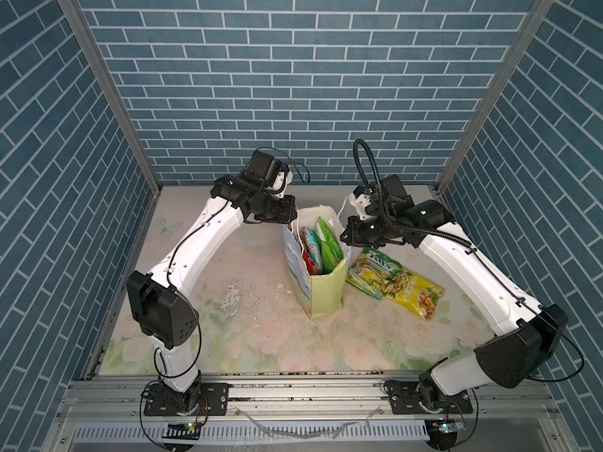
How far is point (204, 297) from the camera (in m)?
0.93
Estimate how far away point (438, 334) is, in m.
0.87
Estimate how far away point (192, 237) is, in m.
0.50
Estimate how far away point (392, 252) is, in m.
1.04
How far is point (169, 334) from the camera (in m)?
0.47
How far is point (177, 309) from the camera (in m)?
0.45
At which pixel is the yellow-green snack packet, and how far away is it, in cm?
(406, 288), 91.3 cm
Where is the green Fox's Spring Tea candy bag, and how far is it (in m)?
(370, 275), 0.940 m
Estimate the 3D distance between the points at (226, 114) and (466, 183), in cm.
90.6
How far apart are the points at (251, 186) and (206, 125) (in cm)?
59.5
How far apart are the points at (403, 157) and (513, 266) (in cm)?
51.7
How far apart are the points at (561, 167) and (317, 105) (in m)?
0.67
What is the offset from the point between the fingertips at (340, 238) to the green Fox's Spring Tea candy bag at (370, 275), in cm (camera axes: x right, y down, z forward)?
12.3, 13.1, 16.3
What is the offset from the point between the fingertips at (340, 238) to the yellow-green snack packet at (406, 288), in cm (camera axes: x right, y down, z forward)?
22.5, 16.4, 13.7
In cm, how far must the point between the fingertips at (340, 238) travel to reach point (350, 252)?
6.0
